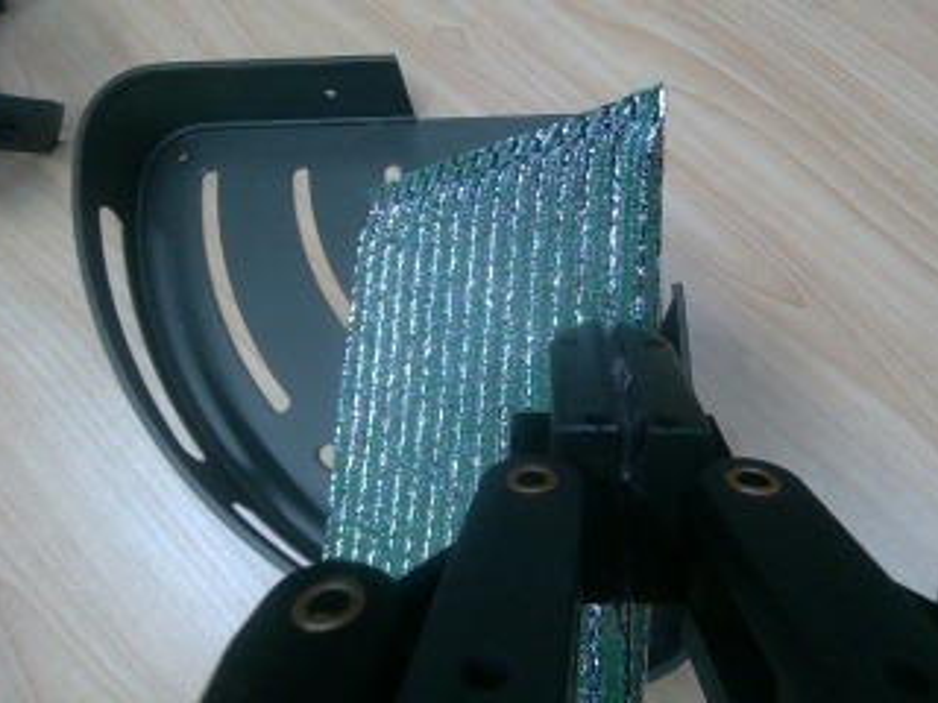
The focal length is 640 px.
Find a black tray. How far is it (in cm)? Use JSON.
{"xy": [247, 121], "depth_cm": 28.1}
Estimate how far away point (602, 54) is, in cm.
29.2
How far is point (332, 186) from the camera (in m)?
0.27
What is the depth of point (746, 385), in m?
0.24
